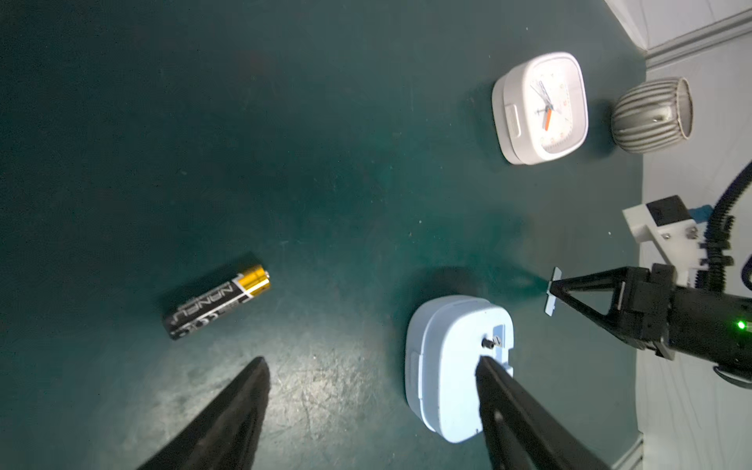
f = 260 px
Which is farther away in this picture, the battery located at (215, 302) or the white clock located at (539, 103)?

white clock

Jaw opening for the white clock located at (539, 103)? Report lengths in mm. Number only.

92

